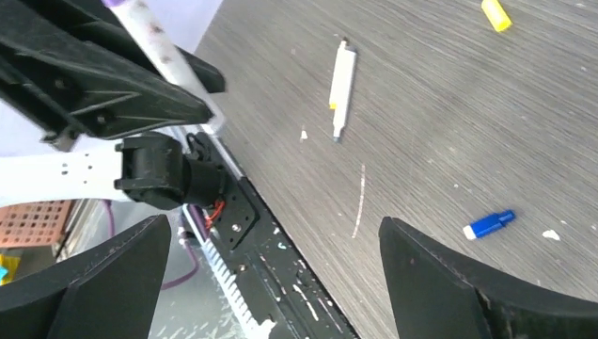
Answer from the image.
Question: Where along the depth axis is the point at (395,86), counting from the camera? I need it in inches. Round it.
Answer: 17 in.

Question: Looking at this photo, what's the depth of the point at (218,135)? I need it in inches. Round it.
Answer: 24 in.

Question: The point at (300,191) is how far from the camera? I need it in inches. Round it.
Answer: 19 in.

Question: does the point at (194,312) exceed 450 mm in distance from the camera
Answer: Yes.

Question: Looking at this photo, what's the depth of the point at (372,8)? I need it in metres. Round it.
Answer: 0.47 m.

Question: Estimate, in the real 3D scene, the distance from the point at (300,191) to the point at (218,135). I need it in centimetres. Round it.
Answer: 19 cm.

